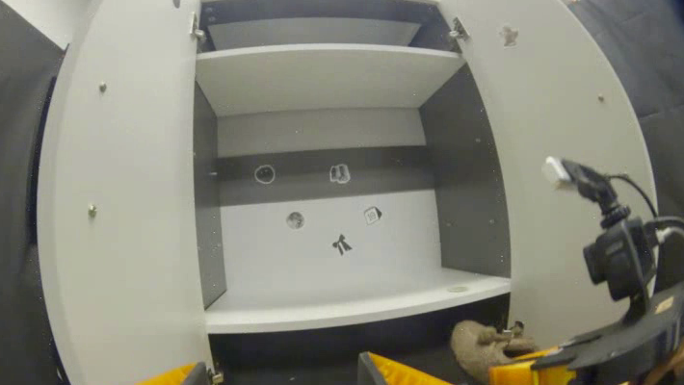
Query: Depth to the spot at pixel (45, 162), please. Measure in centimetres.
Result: approx. 10.9 centimetres
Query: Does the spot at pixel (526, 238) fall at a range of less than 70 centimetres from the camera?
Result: yes
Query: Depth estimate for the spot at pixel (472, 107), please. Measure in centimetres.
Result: approx. 54.6 centimetres
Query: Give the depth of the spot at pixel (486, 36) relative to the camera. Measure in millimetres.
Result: approx. 451 millimetres
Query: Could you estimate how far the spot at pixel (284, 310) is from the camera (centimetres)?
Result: approx. 44.1 centimetres
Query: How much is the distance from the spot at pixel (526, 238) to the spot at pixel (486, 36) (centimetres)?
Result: approx. 39.5 centimetres
